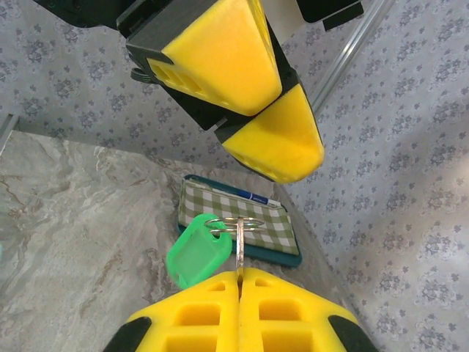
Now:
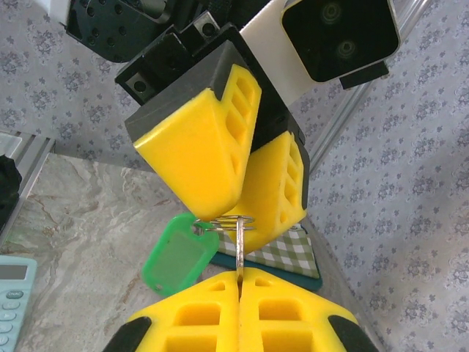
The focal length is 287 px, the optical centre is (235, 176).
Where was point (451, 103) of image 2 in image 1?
[429, 79]
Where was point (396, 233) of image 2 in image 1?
[373, 209]
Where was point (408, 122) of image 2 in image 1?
[387, 99]
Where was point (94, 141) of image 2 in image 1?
[63, 119]
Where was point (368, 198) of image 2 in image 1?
[347, 175]
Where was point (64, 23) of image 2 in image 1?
moved
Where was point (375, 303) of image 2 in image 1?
[352, 276]
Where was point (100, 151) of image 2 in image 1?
[70, 129]
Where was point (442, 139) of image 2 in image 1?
[419, 116]
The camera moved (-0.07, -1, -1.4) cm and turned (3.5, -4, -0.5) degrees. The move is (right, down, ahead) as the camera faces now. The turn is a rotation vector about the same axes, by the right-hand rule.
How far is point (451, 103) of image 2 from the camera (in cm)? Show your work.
Match in image 1: (429, 79)
Lens distortion: small
Corrected for the turn = (429, 79) rotated by (-3.5, 4, 0.5) degrees = (456, 96)
Parallax in y = 96 - 103 = -7 px, too small to triangulate
Estimated depth ≈ 60.2 cm
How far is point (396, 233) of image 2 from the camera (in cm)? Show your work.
Match in image 1: (373, 209)
Lens distortion: small
Corrected for the turn = (373, 209) rotated by (-3.5, 4, 0.5) degrees = (400, 230)
Parallax in x = 400 - 396 = 4 px, too small to triangulate
Estimated depth ≈ 65.3 cm
